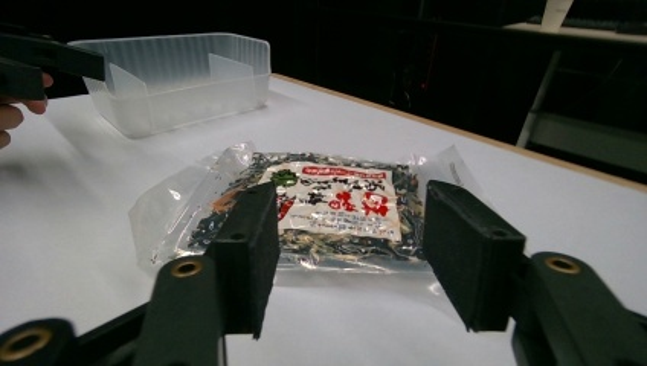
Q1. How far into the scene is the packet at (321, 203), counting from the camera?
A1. 26.6 centimetres

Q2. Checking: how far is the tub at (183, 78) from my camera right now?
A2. 52.5 centimetres

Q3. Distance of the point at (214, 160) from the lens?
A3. 35.4 centimetres

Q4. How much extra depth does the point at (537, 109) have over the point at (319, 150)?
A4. 105.1 centimetres

